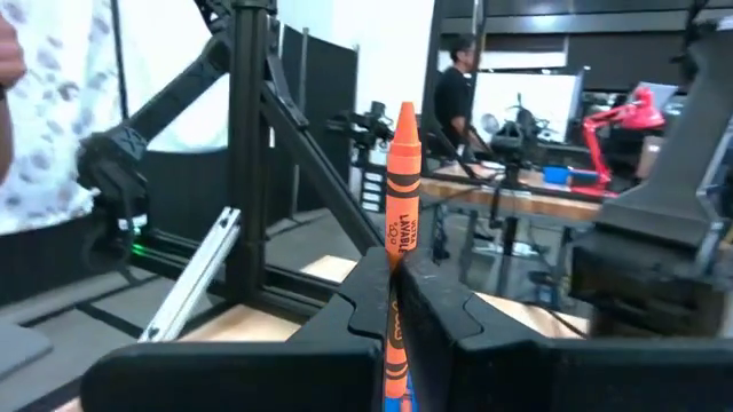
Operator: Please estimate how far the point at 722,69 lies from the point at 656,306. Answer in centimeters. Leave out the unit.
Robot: 22.8
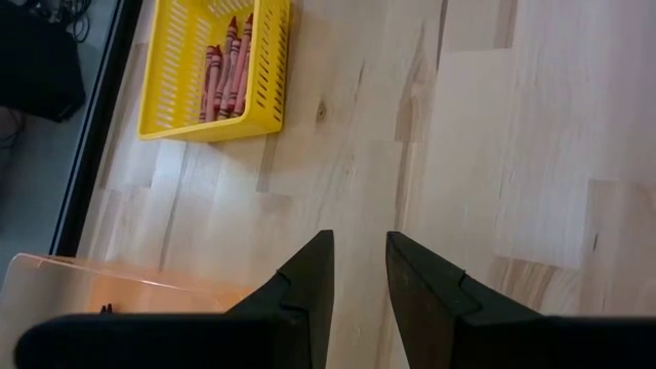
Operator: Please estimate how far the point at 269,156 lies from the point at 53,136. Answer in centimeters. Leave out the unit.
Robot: 254.8
